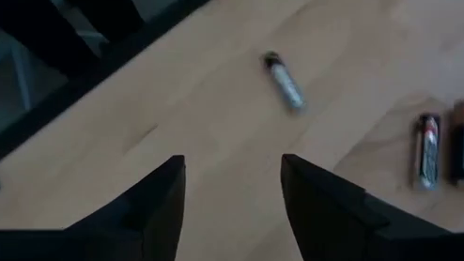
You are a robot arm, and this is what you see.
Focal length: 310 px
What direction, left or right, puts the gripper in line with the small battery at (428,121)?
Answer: right
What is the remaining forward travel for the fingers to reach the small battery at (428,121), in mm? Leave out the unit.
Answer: 62
